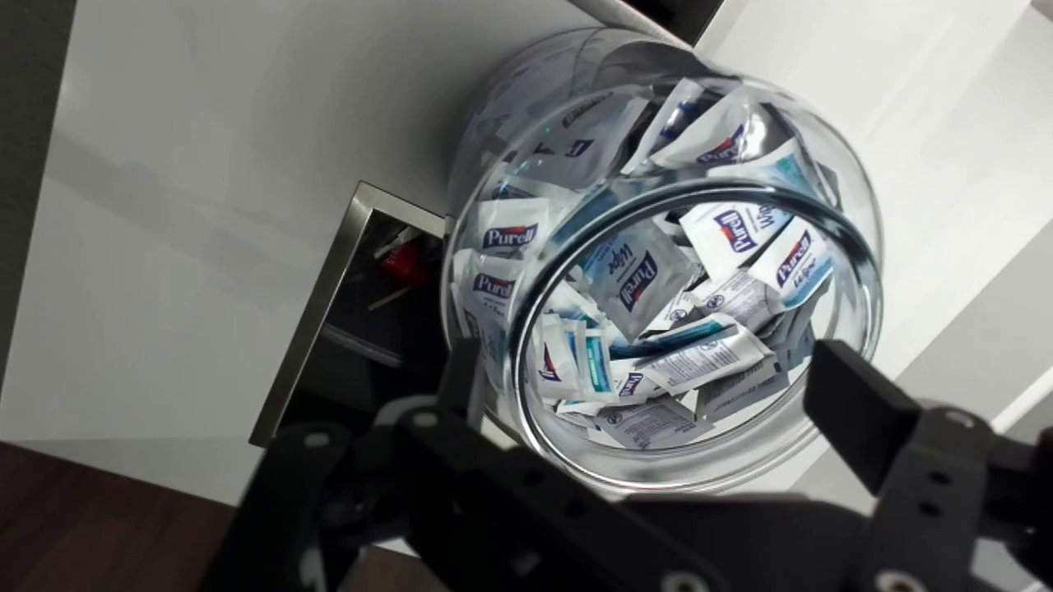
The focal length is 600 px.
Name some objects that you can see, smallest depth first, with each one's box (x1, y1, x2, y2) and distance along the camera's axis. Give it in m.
- Purell wipe packet: [514, 91, 650, 190]; 0.262 m
- Purell wipe packet: [707, 137, 818, 197]; 0.263 m
- Purell wipe packet: [650, 85, 786, 169]; 0.268 m
- Purell wipe packet: [620, 78, 704, 174]; 0.272 m
- clear glass jar: [442, 29, 882, 494]; 0.274 m
- Purell wipe packet: [680, 202, 792, 280]; 0.279 m
- Purell wipe packet: [582, 220, 693, 342]; 0.281 m
- Purell wipe packet: [472, 198, 554, 257]; 0.289 m
- Purell wipe packet: [452, 249, 522, 329]; 0.295 m
- Purell wipe packet: [749, 218, 833, 309]; 0.296 m
- Purell wipe packet: [544, 280, 604, 328]; 0.299 m
- Purell wipe packet: [530, 314, 580, 399]; 0.304 m
- Purell wipe packet: [689, 271, 782, 332]; 0.314 m
- Purell wipe packet: [564, 329, 619, 403]; 0.316 m
- Purell wipe packet: [605, 313, 735, 360]; 0.320 m
- Purell wipe packet: [638, 323, 772, 392]; 0.327 m
- Purell wipe packet: [696, 363, 790, 423]; 0.346 m
- Purell wipe packet: [610, 359, 665, 405]; 0.349 m
- Purell wipe packet: [596, 395, 712, 450]; 0.353 m
- Purell wipe packet: [696, 354, 786, 421]; 0.355 m

